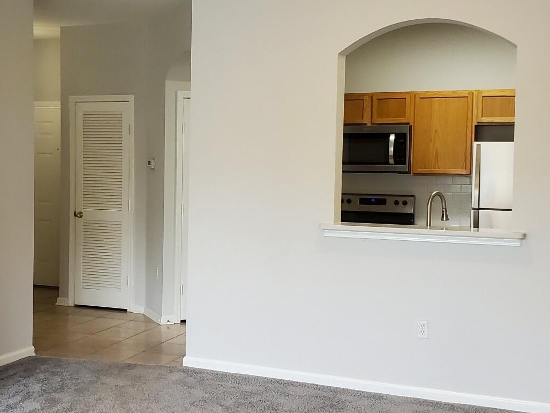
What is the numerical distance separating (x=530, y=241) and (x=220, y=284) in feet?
6.13

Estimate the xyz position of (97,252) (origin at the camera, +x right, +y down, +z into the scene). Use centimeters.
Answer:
(-164, 43, 652)

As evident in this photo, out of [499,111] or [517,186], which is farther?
[499,111]

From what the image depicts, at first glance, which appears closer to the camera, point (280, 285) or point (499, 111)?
point (280, 285)

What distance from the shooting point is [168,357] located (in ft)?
16.6

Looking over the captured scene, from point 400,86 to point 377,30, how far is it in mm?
2214

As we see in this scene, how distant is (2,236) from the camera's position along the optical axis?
15.1 ft

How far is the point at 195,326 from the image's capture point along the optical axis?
4.78 metres

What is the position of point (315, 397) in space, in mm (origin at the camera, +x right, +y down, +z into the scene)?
(229, 1117, 4289)

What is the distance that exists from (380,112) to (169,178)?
1956 millimetres

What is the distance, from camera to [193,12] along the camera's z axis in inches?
182

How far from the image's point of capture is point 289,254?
4.55m

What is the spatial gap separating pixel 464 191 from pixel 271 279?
8.50 feet

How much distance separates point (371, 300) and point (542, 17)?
185cm

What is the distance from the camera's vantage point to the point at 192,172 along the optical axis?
472 cm

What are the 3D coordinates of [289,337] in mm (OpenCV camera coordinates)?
(85, 824, 4573)

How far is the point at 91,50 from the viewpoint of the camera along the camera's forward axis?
21.0ft

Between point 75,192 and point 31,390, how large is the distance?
2.76 metres

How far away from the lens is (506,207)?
6.02m

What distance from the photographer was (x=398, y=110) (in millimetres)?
6412

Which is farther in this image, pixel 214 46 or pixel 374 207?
pixel 374 207
